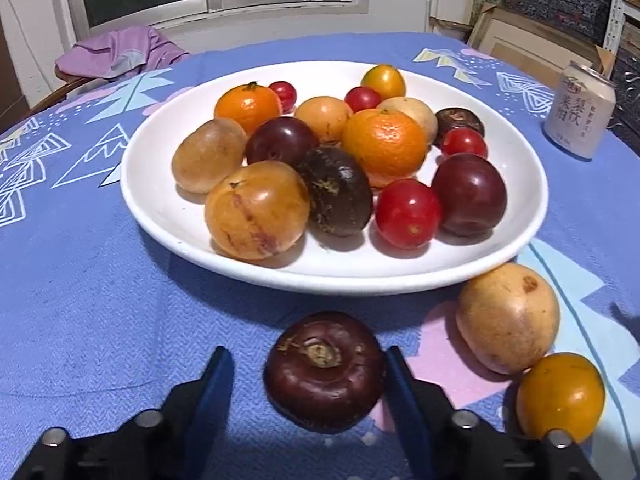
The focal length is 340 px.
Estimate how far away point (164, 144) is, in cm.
19.8
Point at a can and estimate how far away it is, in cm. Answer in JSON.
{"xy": [571, 120], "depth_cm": 22.3}
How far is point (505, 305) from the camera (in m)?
0.105
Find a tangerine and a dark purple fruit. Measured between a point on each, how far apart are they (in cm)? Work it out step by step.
Tangerine: at (385, 141), depth ≈ 15.8 cm
Dark purple fruit: at (324, 366), depth ≈ 10.7 cm
Gap in the image plane ≈ 10.2 cm
Depth gap = 15.8 - 10.7 = 5.1 cm
Distance = sqrt(gap in the image plane^2 + depth gap^2) = sqrt(10.2^2 + 5.1^2) = 11.4 cm
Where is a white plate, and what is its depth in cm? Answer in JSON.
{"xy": [321, 264], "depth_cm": 14.7}
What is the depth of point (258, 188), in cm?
12.3
